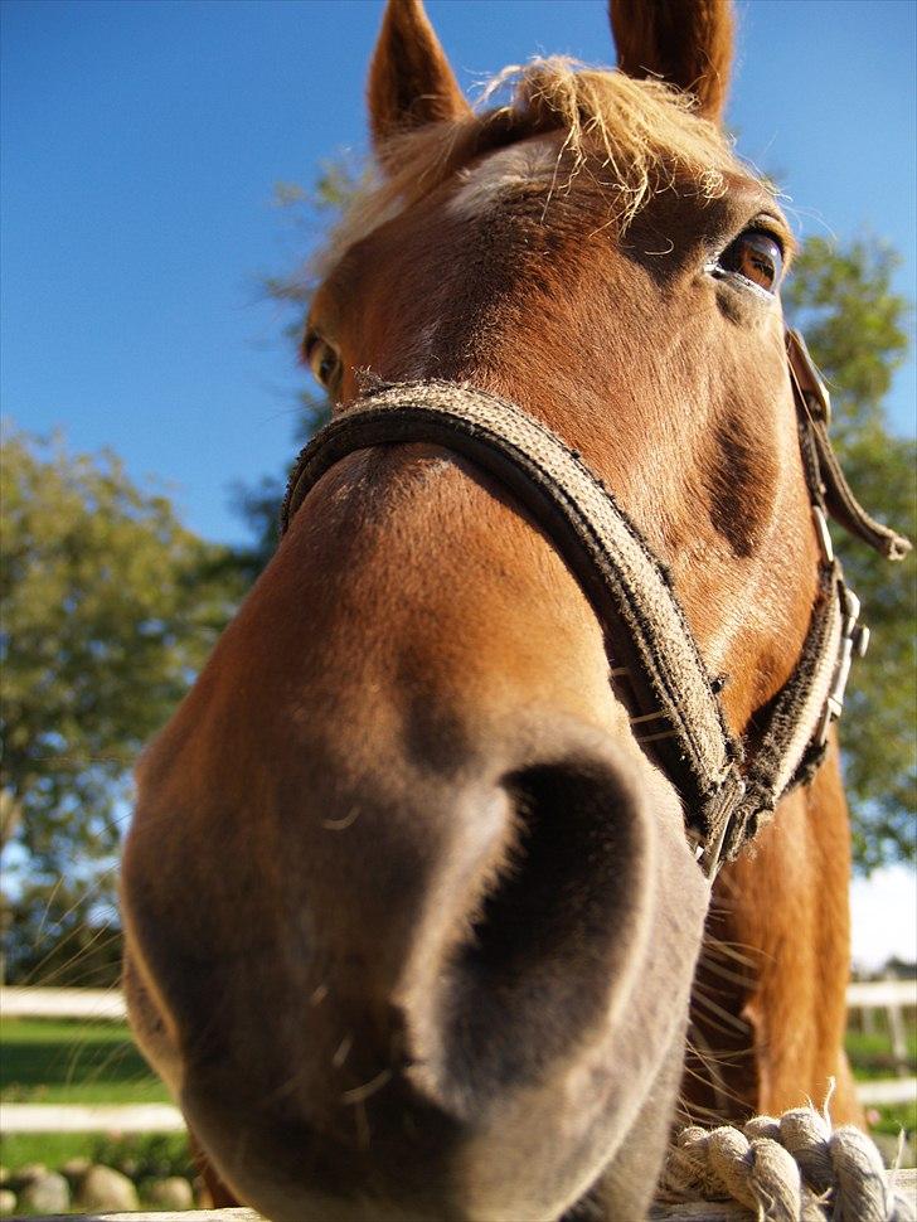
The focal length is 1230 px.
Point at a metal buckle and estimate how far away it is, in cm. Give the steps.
Location: (844, 660)
Edge pixels: (823, 745), (855, 595)
Size in pixels = √((855 − 823)² + (745 − 595)²) = 153 px
Actual size ≈ 5.5 cm
Depth = focal length × actual size ÷ size in pixels = 1230 × 5.5 ÷ 153 = 44.2 cm
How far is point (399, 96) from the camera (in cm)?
57.5
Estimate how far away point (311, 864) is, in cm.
23.5
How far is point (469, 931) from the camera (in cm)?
23.9
